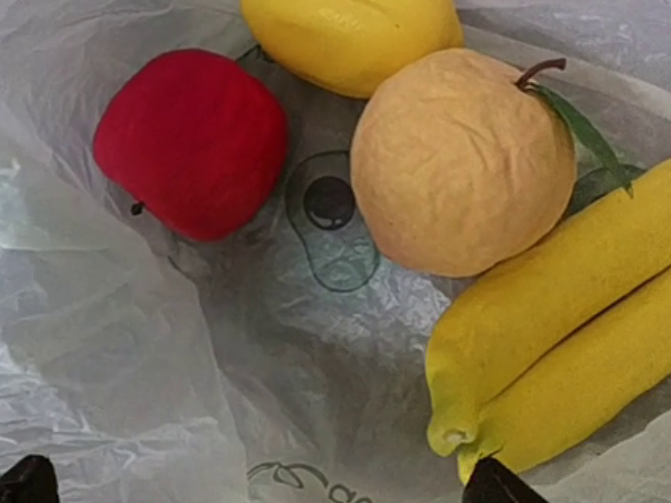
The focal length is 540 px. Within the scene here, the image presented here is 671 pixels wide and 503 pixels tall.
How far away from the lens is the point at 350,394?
22.1cm

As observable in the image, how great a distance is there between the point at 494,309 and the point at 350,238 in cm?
7.4

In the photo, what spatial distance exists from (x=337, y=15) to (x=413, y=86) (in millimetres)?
41

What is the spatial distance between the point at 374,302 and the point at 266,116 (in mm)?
87

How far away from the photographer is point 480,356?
0.170 m

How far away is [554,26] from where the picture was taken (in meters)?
0.211

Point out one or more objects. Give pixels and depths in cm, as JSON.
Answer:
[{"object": "fruit", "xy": [462, 162], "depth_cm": 15.0}]

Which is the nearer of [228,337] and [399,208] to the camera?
[399,208]

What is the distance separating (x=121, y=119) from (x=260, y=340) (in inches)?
4.33

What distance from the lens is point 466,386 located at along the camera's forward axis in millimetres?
165

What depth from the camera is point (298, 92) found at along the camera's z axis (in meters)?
0.237

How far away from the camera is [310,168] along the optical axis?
0.763 ft

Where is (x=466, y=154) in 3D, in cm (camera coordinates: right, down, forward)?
(3.7, -2.7, 14.9)

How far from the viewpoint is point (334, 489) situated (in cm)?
20.9

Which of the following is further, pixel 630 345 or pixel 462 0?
pixel 462 0

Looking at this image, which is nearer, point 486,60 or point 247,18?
point 486,60

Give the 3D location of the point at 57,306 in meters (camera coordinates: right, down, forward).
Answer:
(-0.069, 0.014, 0.122)

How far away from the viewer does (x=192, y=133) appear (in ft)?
0.608
